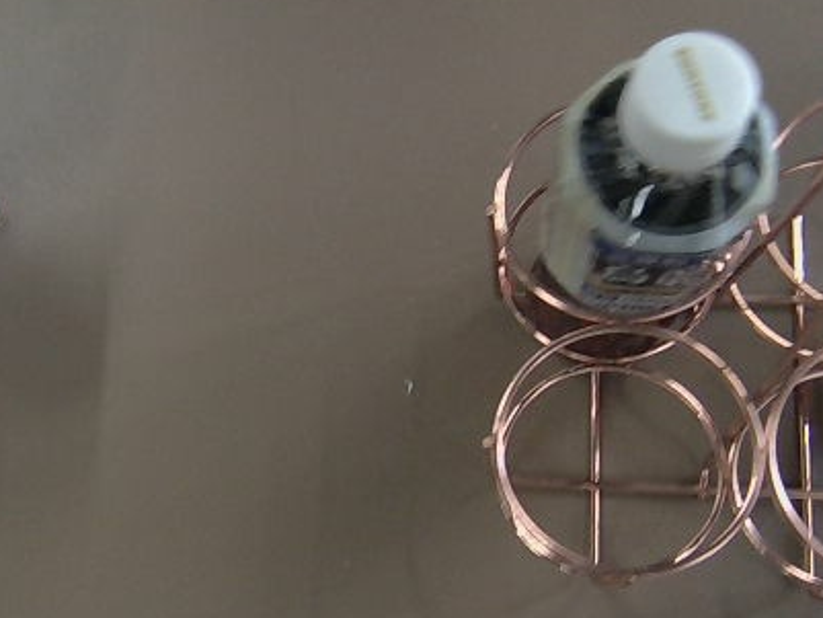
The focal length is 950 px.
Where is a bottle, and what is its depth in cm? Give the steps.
Location: (663, 146)
Edge pixels: (568, 111), (742, 234)
Span in the image = √((742 - 568)² + (234 - 111)²) = 213 px
Actual span ≈ 7.4 cm
Depth = focal length · actual span / span in the image = 950 · 7.4 / 213 = 33.0 cm
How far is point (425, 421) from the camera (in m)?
0.47
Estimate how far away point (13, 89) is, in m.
0.60
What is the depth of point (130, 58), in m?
0.58
